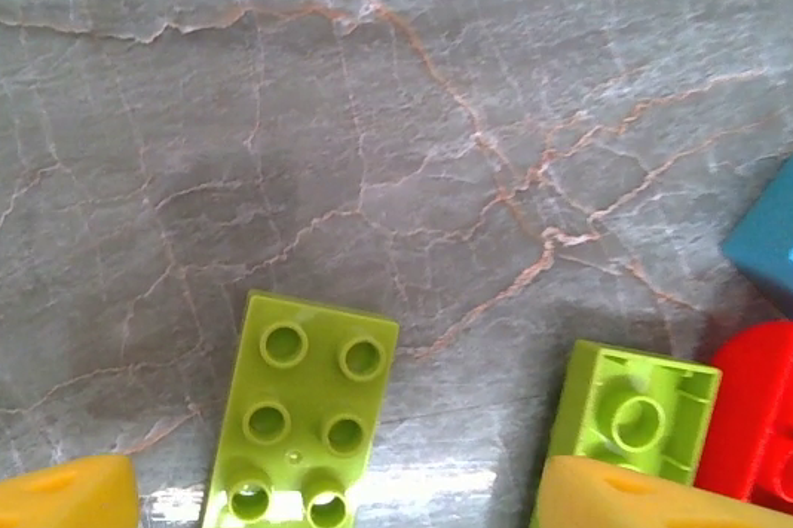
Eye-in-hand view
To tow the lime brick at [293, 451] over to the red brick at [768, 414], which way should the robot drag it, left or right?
right

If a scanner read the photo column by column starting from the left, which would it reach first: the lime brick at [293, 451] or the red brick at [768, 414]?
the lime brick

